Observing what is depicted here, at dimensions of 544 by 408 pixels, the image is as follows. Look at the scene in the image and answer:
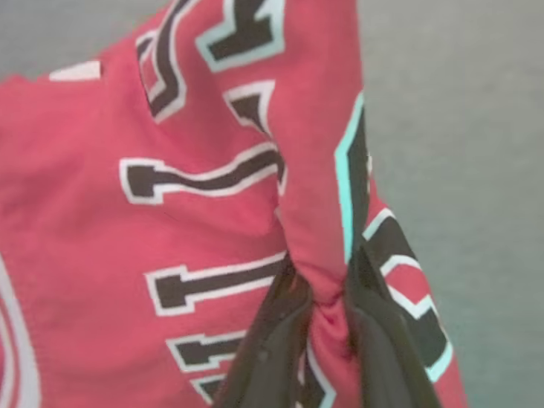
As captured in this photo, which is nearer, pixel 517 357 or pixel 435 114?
pixel 517 357

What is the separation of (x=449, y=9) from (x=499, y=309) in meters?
0.150

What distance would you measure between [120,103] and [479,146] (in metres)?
0.160

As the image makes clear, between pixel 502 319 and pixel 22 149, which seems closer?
pixel 502 319

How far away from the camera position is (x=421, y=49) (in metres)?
0.173

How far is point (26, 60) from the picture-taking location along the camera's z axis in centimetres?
19.2

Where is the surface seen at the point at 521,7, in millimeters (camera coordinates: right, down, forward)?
(130, -104, 177)

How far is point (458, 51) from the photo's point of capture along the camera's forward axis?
0.562 feet

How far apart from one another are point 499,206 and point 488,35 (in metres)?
0.090

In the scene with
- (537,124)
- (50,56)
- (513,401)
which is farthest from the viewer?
(50,56)

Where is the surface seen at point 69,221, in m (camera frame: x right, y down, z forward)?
(-0.081, 0.007, 0.159)

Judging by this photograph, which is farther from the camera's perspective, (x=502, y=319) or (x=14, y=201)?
(x=14, y=201)

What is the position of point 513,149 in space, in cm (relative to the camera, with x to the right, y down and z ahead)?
(11.1, -2.6, 15.6)

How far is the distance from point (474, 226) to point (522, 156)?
0.042 m

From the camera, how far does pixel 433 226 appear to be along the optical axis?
0.497ft

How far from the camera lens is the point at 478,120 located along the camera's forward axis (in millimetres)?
161

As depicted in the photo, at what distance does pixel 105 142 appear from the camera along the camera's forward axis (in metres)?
0.162

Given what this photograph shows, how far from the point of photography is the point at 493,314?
0.462ft

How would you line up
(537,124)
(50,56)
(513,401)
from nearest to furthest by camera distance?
(513,401) < (537,124) < (50,56)

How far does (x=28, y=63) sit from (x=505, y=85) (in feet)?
0.757

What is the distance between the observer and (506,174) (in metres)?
0.154

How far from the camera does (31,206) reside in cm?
16.7

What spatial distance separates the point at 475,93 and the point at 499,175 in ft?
0.138
